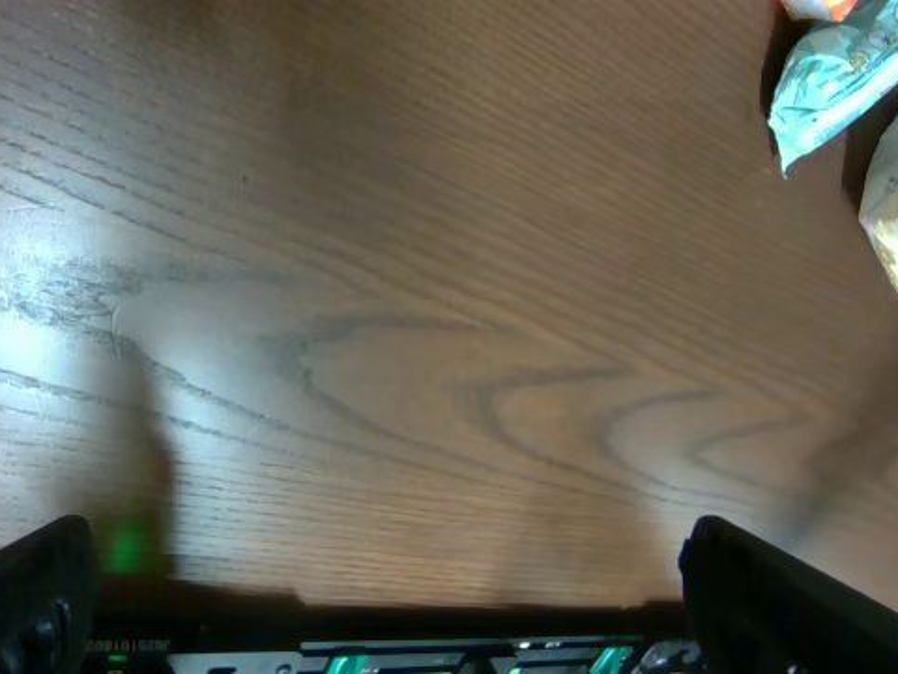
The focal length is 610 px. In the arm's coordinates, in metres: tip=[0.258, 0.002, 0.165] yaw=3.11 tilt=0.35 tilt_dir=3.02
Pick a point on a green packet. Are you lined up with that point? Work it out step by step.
Green packet: at (852, 58)
Going straight down, the gripper lands at: (229, 225)
Error right in the picture ≈ 0.277 m
Error up in the picture ≈ 0.062 m
Picture right, in the arm's axes = (cos(yaw), sin(yaw)) = (cos(3.11), sin(3.11)) = (-1.000, 0.032)
Picture up, in the arm's axes = (-sin(yaw), cos(yaw)) = (-0.032, -1.000)
Move = error right * picture right + error up * picture up = 0.277 * (-1.000, 0.032) + 0.062 * (-0.032, -1.000) = (-0.279, -0.053) m
Target = tip + move = (0.258, 0.002) + (-0.279, -0.053) = (-0.021, -0.051) m
Length of the move = sqrt((-0.279)^2 + (-0.053)^2) = 0.284 m
Lined up (within 0.02 m)? 0.284 >= 0.02, so no
